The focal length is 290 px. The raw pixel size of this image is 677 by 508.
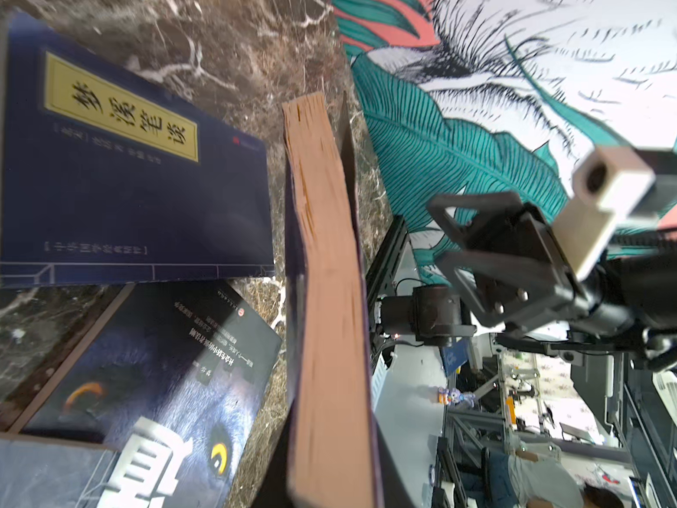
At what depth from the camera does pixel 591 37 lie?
479mm

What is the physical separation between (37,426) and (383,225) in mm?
558

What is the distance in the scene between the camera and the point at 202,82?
0.845ft

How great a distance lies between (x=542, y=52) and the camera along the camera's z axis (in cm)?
51.0

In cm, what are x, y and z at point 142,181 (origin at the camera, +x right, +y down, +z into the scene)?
(-12.8, -4.4, 18.5)

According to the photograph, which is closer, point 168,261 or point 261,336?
point 168,261

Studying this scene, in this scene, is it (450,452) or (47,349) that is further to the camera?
(450,452)

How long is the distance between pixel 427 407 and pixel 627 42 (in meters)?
0.756

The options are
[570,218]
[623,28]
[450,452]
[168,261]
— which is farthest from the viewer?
[450,452]

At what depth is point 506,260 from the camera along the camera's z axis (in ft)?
0.701

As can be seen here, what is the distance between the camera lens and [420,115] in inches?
24.69

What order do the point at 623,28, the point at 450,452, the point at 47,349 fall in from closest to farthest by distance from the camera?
the point at 47,349
the point at 623,28
the point at 450,452

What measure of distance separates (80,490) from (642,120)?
2.636 feet

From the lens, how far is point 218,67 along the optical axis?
27.6 cm

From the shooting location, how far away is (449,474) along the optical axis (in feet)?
2.602

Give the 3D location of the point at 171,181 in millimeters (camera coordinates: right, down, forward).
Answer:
(-119, -49, 203)

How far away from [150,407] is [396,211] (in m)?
0.664

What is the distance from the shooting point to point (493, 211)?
0.837 feet

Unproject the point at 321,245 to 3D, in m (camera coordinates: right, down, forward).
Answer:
(-0.005, -0.002, 0.084)

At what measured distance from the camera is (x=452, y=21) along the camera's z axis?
0.532 metres

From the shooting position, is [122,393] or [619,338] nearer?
[122,393]

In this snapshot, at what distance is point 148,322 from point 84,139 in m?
0.106

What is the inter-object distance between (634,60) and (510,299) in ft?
1.752
